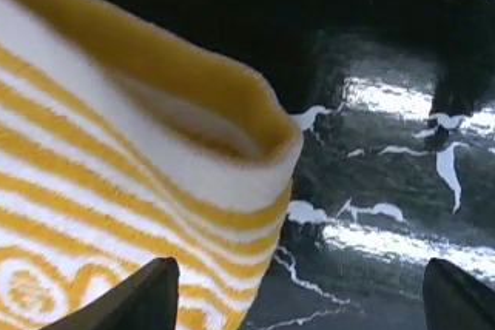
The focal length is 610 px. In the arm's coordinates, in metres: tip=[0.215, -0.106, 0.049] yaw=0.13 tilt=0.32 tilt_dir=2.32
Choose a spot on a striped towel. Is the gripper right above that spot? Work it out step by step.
Striped towel: at (17, 142)
Spot straight below the gripper: (325, 187)
Error right in the image ≈ -0.089 m
Error up in the image ≈ 0.015 m
Image right, in the arm's axes = (cos(yaw), sin(yaw)) = (cos(0.13), sin(0.13)) = (0.992, 0.130)
Image up, in the arm's axes = (-sin(yaw), cos(yaw)) = (-0.130, 0.992)
Move = error right · image right + error up · image up = -0.089 · (0.992, 0.130) + 0.015 · (-0.130, 0.992) = (-0.090, 0.003) m
Target = tip + move = (0.215, -0.106) + (-0.090, 0.003) = (0.125, -0.103) m
Distance to move = √((-0.090)² + 0.003²) = 0.090 m
Lined up (within 0.02 m)? 0.090 ≥ 0.02, so no
